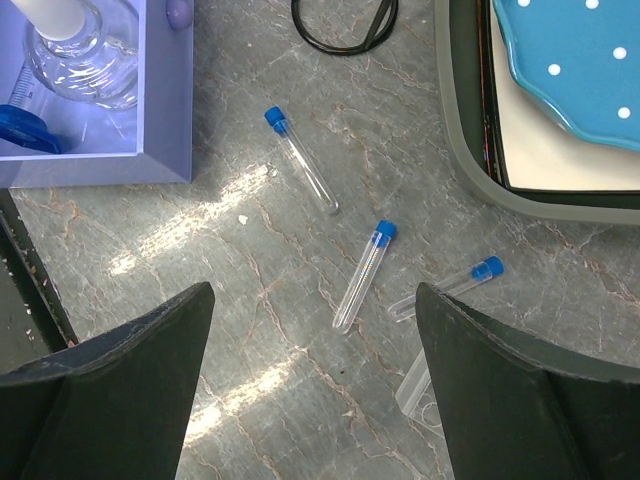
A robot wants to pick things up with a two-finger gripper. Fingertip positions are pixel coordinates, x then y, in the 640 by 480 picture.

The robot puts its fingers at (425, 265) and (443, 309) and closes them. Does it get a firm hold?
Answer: No

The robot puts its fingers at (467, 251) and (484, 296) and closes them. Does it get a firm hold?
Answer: Yes

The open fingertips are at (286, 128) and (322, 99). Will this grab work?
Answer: No

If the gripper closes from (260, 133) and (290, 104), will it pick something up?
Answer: Yes

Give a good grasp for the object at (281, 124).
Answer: [[261, 138], [297, 109]]

